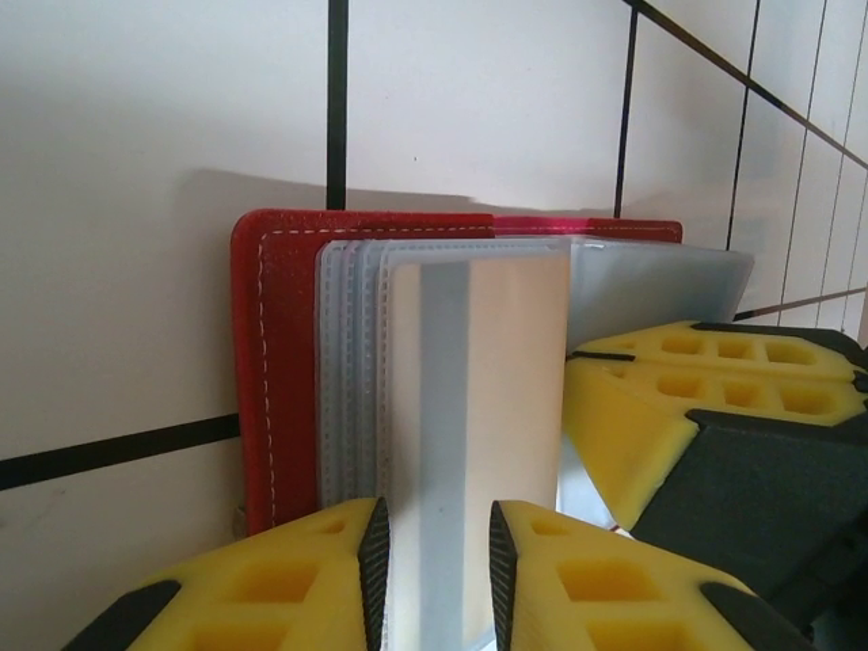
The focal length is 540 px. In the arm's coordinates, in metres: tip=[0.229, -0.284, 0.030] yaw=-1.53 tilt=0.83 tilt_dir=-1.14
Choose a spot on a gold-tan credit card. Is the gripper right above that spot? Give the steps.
Gold-tan credit card: pixel (475, 407)
Where the gripper would land: (406, 506)
Gap right in the picture ~ 0.018 m
Gap up in the picture ~ 0.015 m
Picture right, in the arm's axes = (cos(yaw), sin(yaw)) = (cos(-1.53), sin(-1.53)) = (0.041, -0.999)
Picture up, in the arm's axes = (-sin(yaw), cos(yaw)) = (0.999, 0.041)
Move = gap right * picture right + gap up * picture up = 0.018 * (0.041, -0.999) + 0.015 * (0.999, 0.041) = (0.016, -0.017) m
Goal = tip + move = (0.229, -0.284) + (0.016, -0.017) = (0.245, -0.301) m
Distance to move = sqrt(0.016**2 + (-0.017)**2) = 0.023 m
Lined up (within 0.02 m)? 0.023 >= 0.02, so no
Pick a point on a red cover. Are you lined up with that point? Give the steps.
Red cover: pixel (278, 366)
Where the gripper would land: (406, 506)
Gap right in the picture ~ -0.022 m
Gap up in the picture ~ 0.029 m
Picture right, in the arm's axes = (cos(yaw), sin(yaw)) = (cos(-1.53), sin(-1.53)) = (0.041, -0.999)
Picture up, in the arm's axes = (-sin(yaw), cos(yaw)) = (0.999, 0.041)
Move = gap right * picture right + gap up * picture up = -0.022 * (0.041, -0.999) + 0.029 * (0.999, 0.041) = (0.028, 0.023) m
Goal = tip + move = (0.229, -0.284) + (0.028, 0.023) = (0.257, -0.261) m
Distance to move = sqrt(0.028**2 + 0.023**2) = 0.036 m
Lined up (within 0.02 m)? 0.036 >= 0.02, so no
